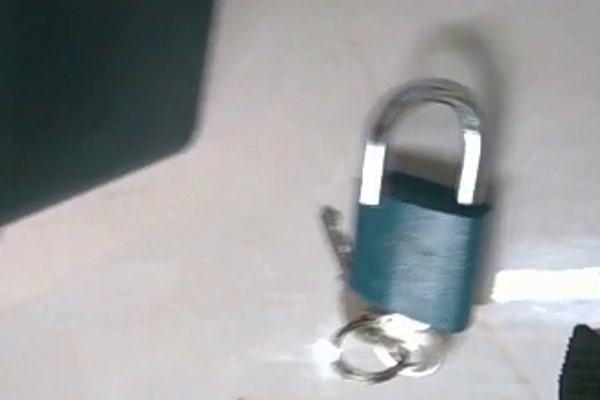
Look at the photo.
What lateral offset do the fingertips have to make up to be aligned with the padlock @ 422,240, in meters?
It comes to 0.040 m right.
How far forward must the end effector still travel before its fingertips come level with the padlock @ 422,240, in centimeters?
About 3.9 cm, forward only.
